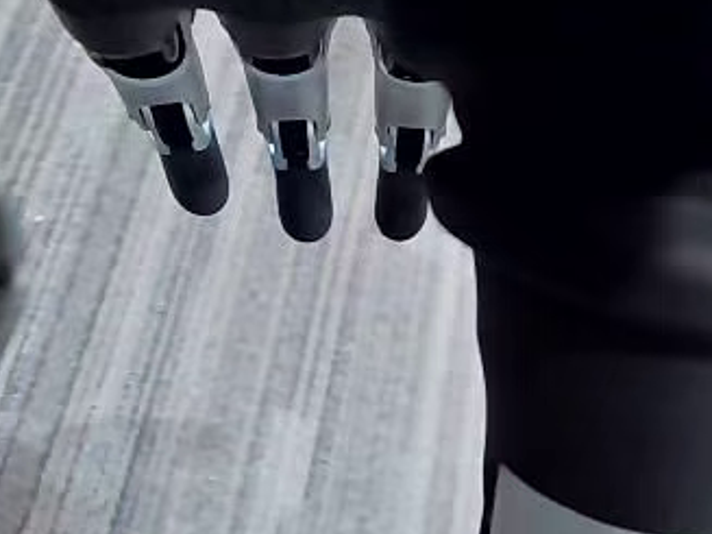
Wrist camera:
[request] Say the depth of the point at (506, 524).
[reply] around 7.6 centimetres
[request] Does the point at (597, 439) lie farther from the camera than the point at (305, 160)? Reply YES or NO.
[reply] NO
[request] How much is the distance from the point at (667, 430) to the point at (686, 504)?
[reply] around 0.9 centimetres
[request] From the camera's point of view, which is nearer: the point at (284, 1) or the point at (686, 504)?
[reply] the point at (686, 504)
